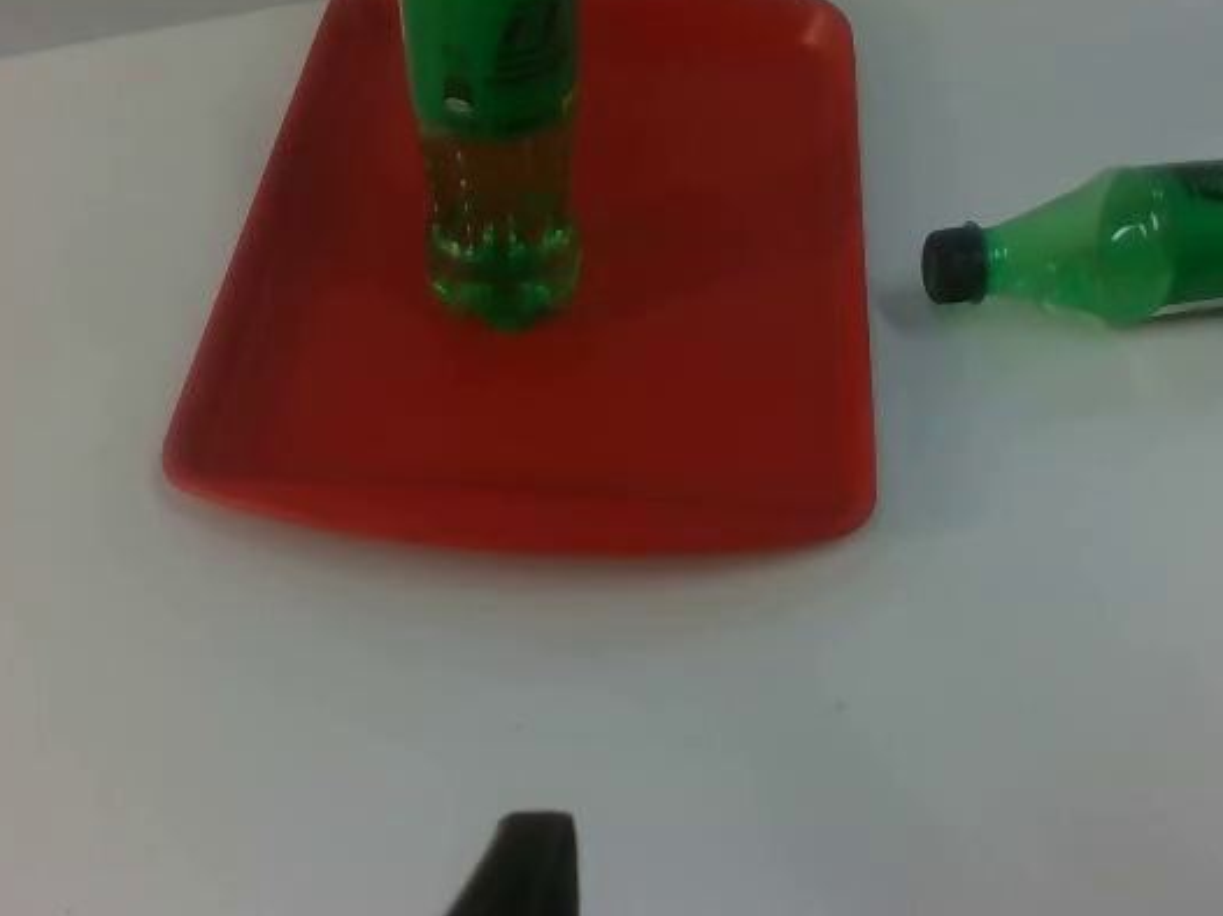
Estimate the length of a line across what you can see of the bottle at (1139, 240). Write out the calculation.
Actual size ≈ 5.9 cm
Edge pixels: (1133, 167), (1146, 320)
Size in the image = sqrt((1146 - 1133)^2 + (320 - 167)^2) = 154 px
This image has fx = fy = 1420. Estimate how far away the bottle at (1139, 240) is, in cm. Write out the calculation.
Distance = focal length * actual size / size in the image = 1420 * 5.9 / 154 = 54.4 cm
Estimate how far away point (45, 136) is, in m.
0.65
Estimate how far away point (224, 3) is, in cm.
70.8
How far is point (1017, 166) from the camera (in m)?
0.65
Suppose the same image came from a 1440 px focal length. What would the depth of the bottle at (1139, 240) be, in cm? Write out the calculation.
Distance = focal length * actual size / size in the image = 1440 * 5.9 / 154 = 55.2 cm
